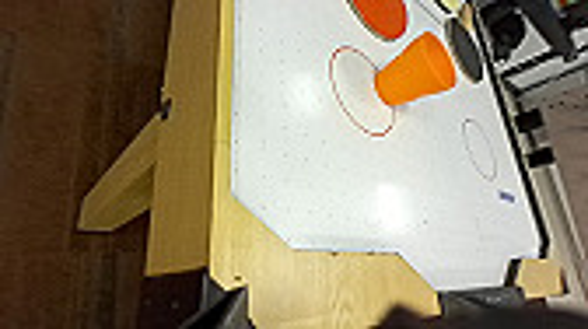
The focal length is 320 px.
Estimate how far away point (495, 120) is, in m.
0.733
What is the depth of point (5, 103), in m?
0.792
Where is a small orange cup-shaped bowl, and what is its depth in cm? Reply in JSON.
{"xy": [418, 75], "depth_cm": 38.2}
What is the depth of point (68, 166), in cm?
83.5
